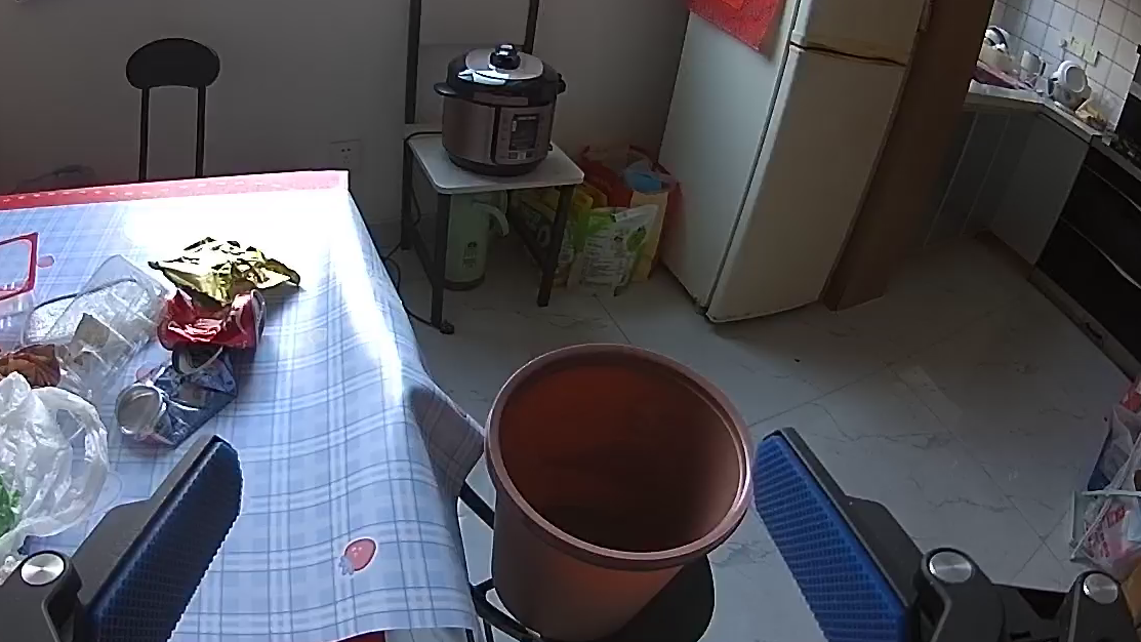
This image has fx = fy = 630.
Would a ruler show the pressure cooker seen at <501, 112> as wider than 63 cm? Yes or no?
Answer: No.
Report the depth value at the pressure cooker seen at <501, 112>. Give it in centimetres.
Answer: 142.9
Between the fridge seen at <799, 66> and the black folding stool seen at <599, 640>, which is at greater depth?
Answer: fridge
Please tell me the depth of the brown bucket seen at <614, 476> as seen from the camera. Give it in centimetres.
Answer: 71.2
